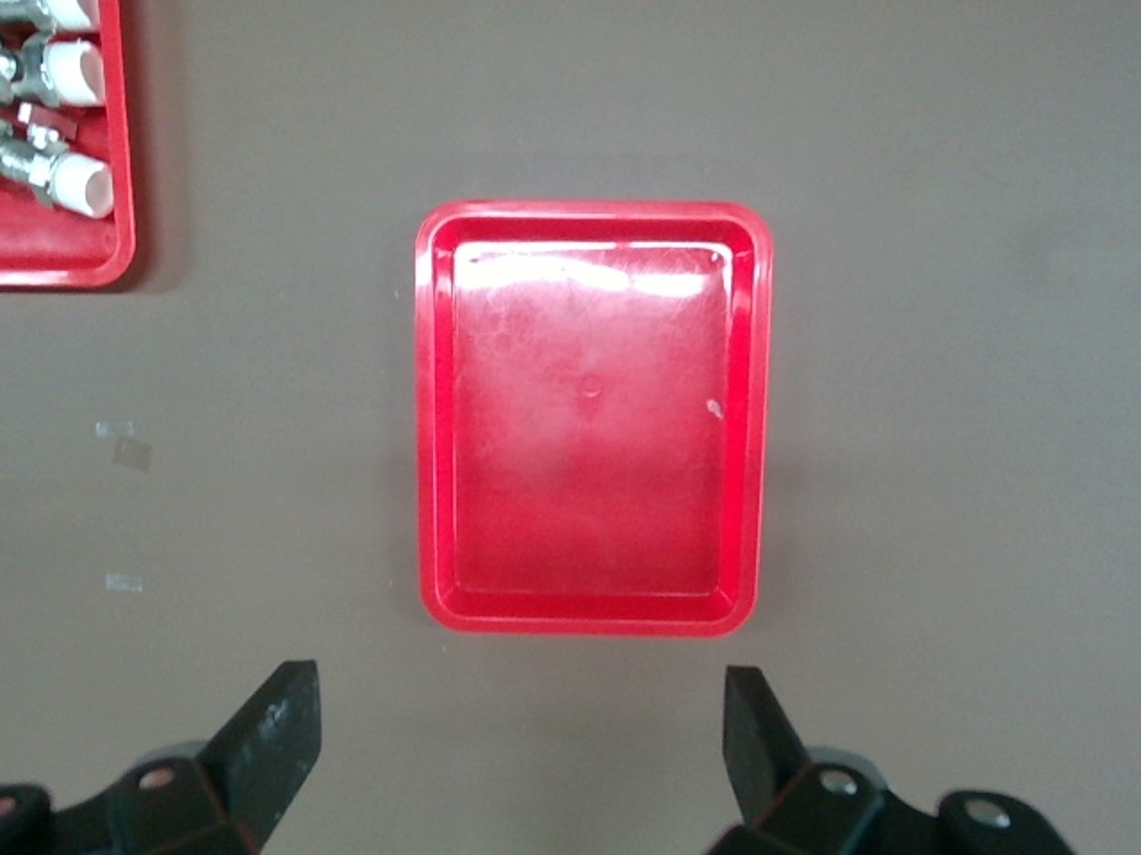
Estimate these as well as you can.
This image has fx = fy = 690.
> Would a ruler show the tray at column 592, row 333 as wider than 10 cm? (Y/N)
Y
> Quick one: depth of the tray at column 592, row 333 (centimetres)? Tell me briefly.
Depth: 54.6 cm.
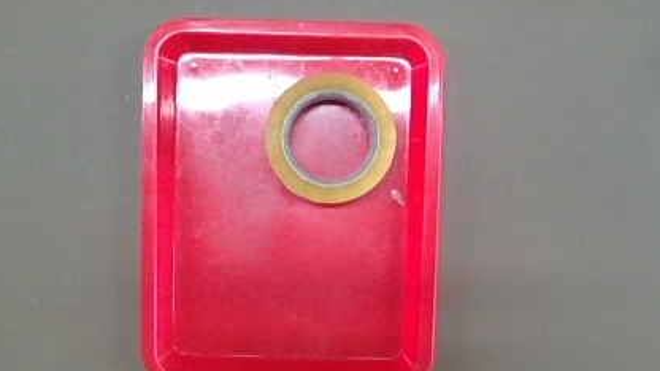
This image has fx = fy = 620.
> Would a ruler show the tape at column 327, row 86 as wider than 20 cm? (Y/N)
N
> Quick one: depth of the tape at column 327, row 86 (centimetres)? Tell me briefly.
Depth: 52.1 cm.
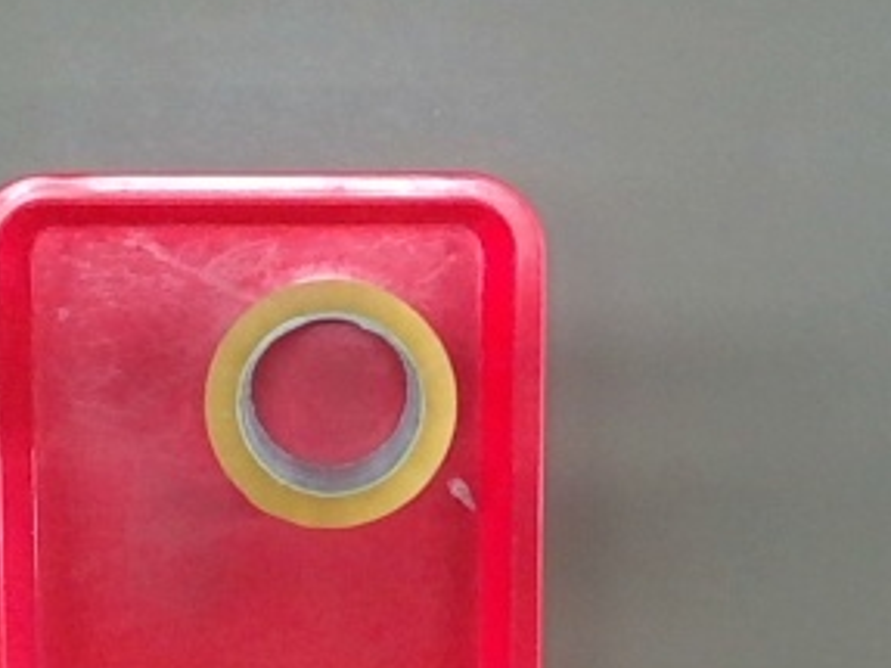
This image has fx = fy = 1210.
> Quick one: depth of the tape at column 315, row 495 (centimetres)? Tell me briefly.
Depth: 53.7 cm.
